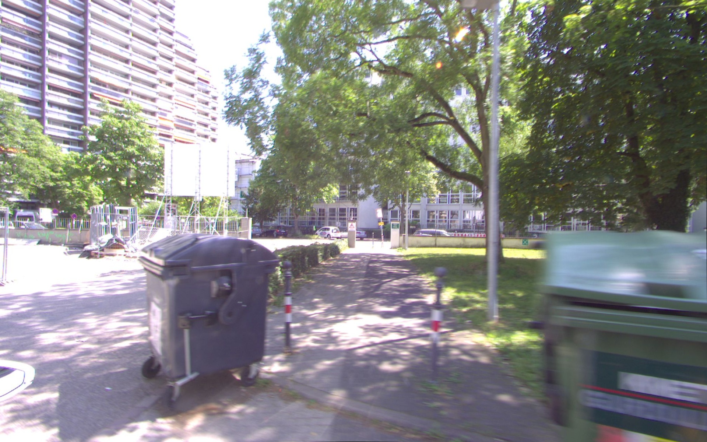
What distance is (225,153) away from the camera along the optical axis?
82.5 feet

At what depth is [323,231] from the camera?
45124mm

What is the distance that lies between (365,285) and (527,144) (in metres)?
12.2

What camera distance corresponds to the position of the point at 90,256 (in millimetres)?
16927

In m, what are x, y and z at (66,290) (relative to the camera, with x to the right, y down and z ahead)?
(-6.91, 1.45, 8.70)

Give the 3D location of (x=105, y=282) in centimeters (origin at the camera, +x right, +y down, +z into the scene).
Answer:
(-681, 145, 990)

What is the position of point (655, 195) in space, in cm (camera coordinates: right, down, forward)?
(1149, -119, 1378)

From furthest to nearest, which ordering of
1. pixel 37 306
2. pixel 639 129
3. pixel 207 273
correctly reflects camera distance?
pixel 639 129 > pixel 37 306 > pixel 207 273

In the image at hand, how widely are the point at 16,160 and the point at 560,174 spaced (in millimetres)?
39539

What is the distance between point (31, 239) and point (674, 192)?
122ft

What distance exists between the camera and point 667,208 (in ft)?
43.7

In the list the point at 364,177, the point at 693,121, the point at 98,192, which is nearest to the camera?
the point at 693,121

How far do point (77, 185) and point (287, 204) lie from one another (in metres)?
26.4

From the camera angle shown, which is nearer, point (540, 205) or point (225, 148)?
point (540, 205)

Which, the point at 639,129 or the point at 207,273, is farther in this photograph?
the point at 639,129

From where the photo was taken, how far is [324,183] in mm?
13781

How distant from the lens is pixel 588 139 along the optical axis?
14066mm

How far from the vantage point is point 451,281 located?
29.2 feet

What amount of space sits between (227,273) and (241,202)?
61.2m

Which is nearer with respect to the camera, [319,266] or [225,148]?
[319,266]

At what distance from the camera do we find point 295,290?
25.2 feet

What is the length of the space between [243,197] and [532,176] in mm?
53574

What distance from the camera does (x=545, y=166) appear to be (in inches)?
566
